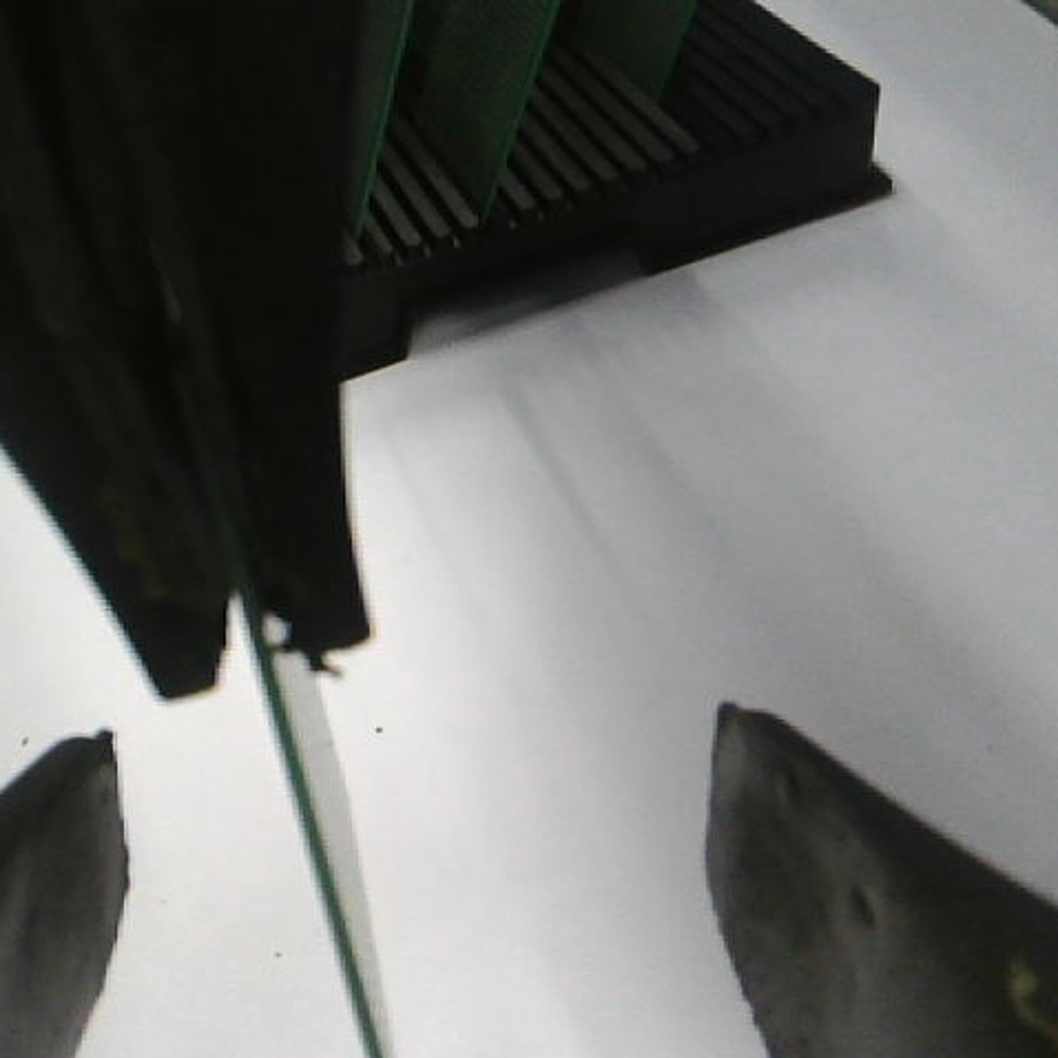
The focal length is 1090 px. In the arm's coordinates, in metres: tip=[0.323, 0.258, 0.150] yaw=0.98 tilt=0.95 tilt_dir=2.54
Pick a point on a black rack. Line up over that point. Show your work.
Black rack: pixel (751, 149)
Spot straight below the gripper: (415, 1026)
Offset right in the picture ≈ 0.110 m
Offset up in the picture ≈ 0.246 m
Picture right, in the arm's axes = (cos(yaw), sin(yaw)) = (cos(0.98), sin(0.98)) = (0.557, 0.830)
Picture up, in the arm's axes = (-sin(yaw), cos(yaw)) = (-0.830, 0.557)
Move = offset right × picture right + offset up × picture up = 0.110 × (0.557, 0.830) + 0.246 × (-0.830, 0.557) = (-0.143, 0.228) m
New position = tip + move = (0.323, 0.258) + (-0.143, 0.228) = (0.180, 0.486) m
Length of the move = √((-0.143)² + 0.228²) = 0.269 m
Lined up before moving (within 0.02 m)? 0.269 ≥ 0.02, so no
